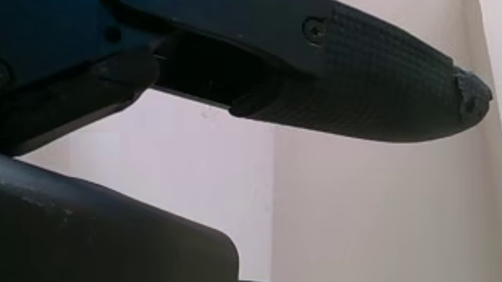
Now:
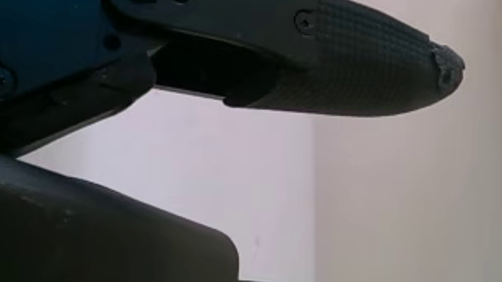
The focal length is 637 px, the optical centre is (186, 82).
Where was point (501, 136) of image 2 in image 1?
[457, 159]
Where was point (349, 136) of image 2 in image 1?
[310, 155]
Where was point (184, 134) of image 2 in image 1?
[137, 138]
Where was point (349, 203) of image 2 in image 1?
[307, 222]
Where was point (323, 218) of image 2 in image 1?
[281, 236]
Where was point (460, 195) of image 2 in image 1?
[417, 217]
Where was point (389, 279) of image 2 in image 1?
out of view
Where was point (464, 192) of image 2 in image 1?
[420, 214]
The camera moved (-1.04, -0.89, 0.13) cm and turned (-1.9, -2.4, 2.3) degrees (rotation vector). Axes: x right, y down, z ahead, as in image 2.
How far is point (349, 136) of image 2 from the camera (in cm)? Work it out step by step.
Same point in image 1: (310, 155)
Lens distortion: small
Without the rotation = (310, 155) rotated by (1.9, 2.4, -2.3) degrees = (340, 129)
Parallax in x = 340 - 349 = -9 px, too small to triangulate
Estimated depth ≈ 74.8 cm
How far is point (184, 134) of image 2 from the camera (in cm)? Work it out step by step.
Same point in image 1: (137, 138)
Lens distortion: small
Without the rotation = (137, 138) rotated by (1.9, 2.4, -2.3) degrees = (166, 118)
Parallax in x = 166 - 184 = -18 px
Pixels from centre = 166 - 186 = -20 px
Depth = (focal length × move right - pixels from centre × move ahead) / parallax = (637 × (-1.04) - (-20) × 0.13) / (-18) = (-662.48 - (-2.6)) / (-18) = -659.88 / (-18) = 36.7 cm
